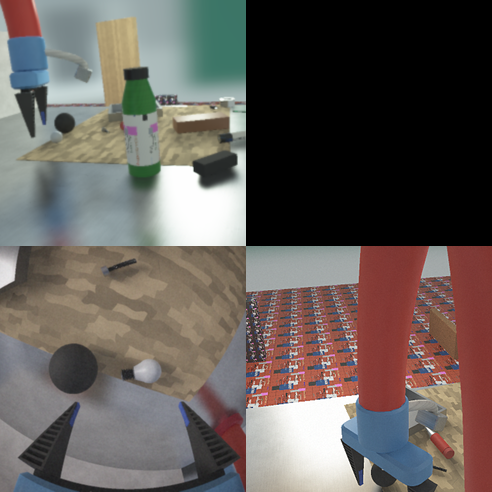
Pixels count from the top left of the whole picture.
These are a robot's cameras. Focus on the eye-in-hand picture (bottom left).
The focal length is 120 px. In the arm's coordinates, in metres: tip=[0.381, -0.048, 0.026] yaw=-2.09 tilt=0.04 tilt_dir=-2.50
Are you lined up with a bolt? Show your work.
Bolt: at (106, 270)
Spot straight below the gripper: (128, 390)
Gap right in the image ≈ -0.016 m
Gap up in the image ≈ 0.120 m
Image right, in the arm's axes = (cos(yaw), sin(yaw)) = (cos(-2.09), sin(-2.09)) = (-0.496, -0.868)
Image up, in the arm's axes = (-sin(yaw), cos(yaw)) = (0.868, -0.496)
Move = gap right × image right + gap up × image up = -0.016 × (-0.496, -0.868) + 0.120 × (0.868, -0.496) = (0.112, -0.046) m
New position = tip + move = (0.381, -0.048) + (0.112, -0.046) = (0.493, -0.094) m
Length of the move = √(0.112² + (-0.046)²) = 0.121 m
Lined up (within 0.02 m)? 0.121 ≥ 0.02, so no
